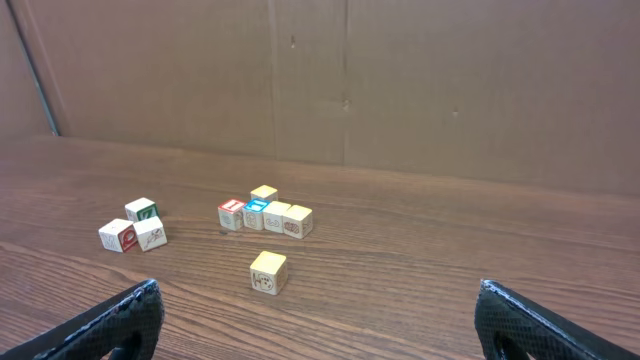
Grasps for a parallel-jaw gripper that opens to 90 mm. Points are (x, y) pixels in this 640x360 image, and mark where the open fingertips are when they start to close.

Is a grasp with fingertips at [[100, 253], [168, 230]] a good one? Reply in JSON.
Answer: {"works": true}

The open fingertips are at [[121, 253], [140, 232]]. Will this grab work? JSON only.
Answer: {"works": true}

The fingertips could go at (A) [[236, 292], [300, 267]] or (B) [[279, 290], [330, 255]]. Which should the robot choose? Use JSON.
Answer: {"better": "A", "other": "finger_hits_object"}

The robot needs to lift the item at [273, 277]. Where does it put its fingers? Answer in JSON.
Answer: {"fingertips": [[243, 294], [294, 265]]}

